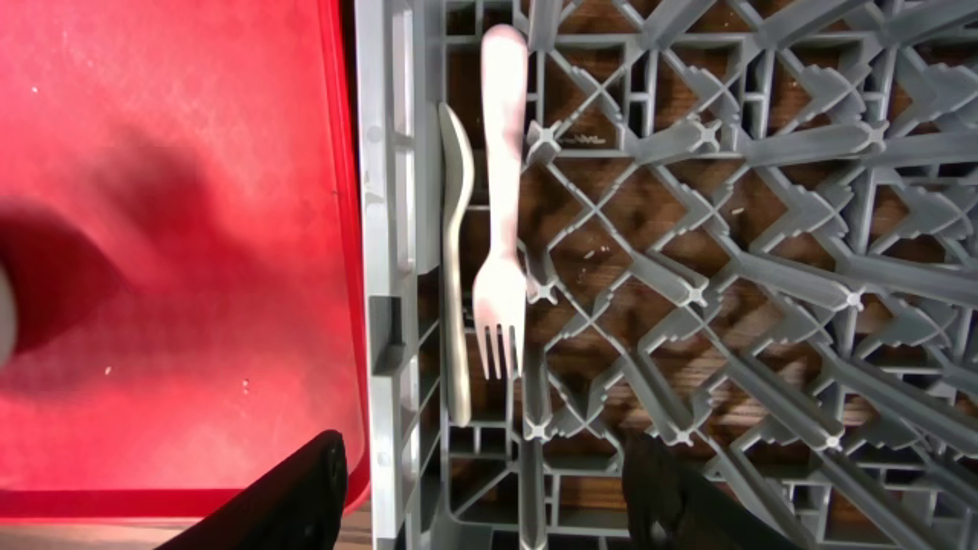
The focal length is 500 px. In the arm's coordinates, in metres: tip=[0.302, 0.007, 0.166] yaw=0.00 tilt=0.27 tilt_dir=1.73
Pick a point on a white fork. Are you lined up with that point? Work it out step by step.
White fork: pixel (500, 280)
Spot straight below the gripper: (499, 303)
Offset right in the image ≈ 0.001 m
Offset up in the image ≈ 0.011 m
Image right, in the arm's axes = (cos(yaw), sin(yaw)) = (cos(0.00), sin(0.00)) = (1.000, 0.000)
Image up, in the arm's axes = (-sin(yaw), cos(yaw)) = (0.000, 1.000)
Move = offset right * image right + offset up * image up = 0.001 * (1.000, 0.000) + 0.011 * (0.000, 1.000) = (0.001, 0.011) m
New position = tip + move = (0.302, 0.007) + (0.001, 0.011) = (0.303, 0.018) m
Distance to move = sqrt(0.001^2 + 0.011^2) = 0.011 m
Lined up (within 0.02 m)? 0.011 < 0.02, so yes
